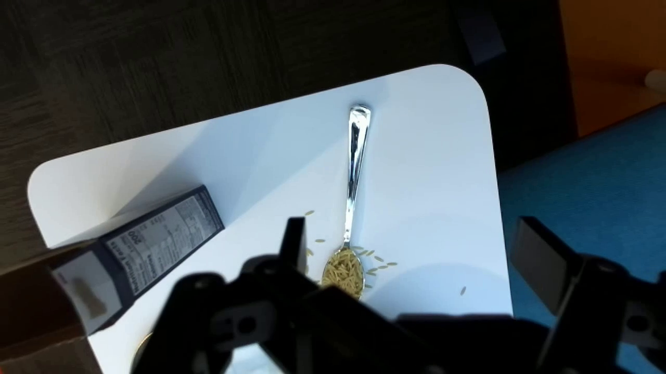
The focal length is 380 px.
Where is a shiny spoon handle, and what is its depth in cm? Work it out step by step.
Location: (359, 112)
Edges: (349, 247), (360, 105)
Size in pixels = sqrt((360 - 349)^2 + (247 - 105)^2) = 142 px
True size: about 11.8 cm
Depth = focal length * true size / size in pixels = 380 * 11.8 / 142 = 31.6 cm
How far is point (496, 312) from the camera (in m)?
0.325
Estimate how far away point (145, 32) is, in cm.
92.5
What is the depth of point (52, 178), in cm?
34.9
